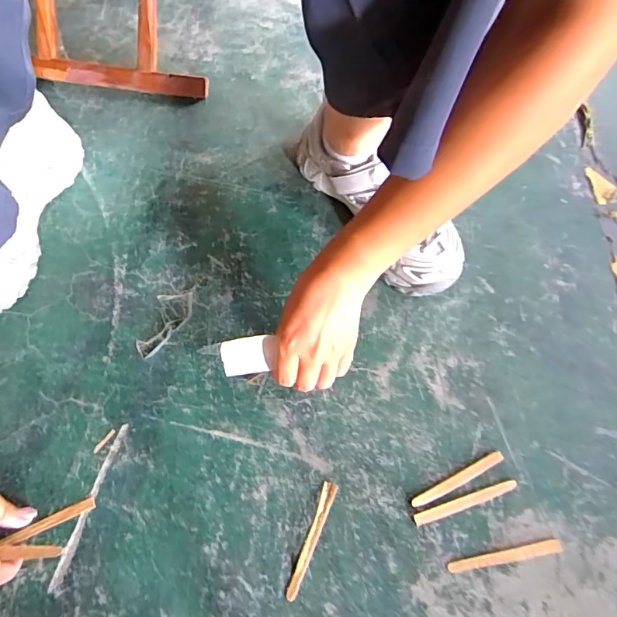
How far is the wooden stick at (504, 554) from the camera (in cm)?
41.2
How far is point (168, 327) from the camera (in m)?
0.497
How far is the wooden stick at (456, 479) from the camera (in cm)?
44.2
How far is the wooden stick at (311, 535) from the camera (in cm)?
41.6
